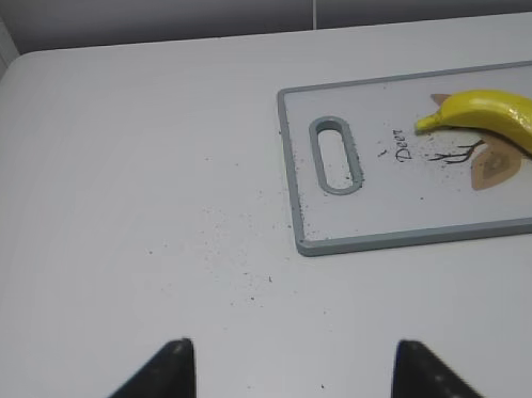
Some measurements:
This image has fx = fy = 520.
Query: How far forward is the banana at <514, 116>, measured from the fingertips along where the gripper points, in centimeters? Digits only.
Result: 38.0
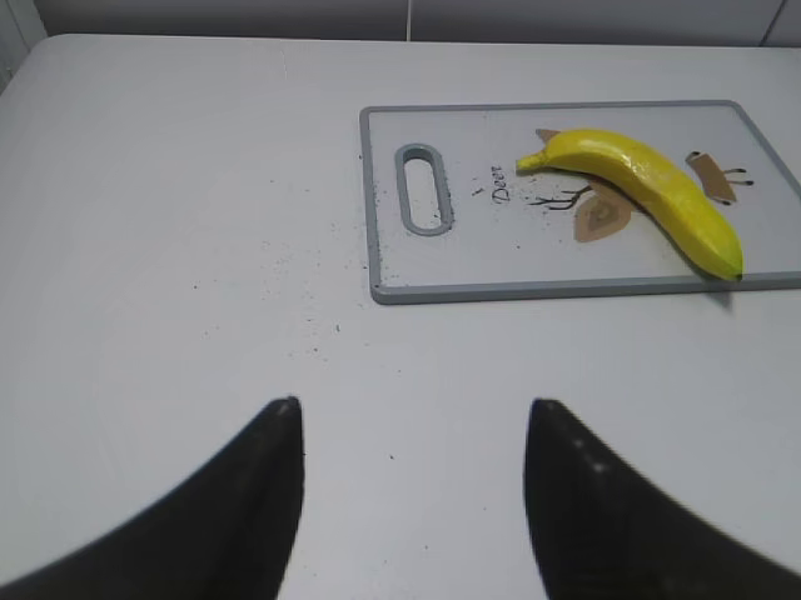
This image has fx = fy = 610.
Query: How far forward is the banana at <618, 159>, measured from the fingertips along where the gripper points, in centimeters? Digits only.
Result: 39.2
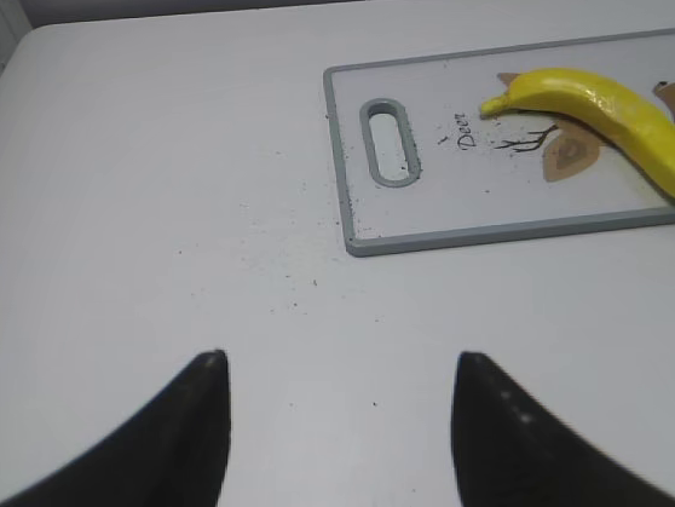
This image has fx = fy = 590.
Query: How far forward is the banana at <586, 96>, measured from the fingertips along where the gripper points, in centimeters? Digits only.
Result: 38.4
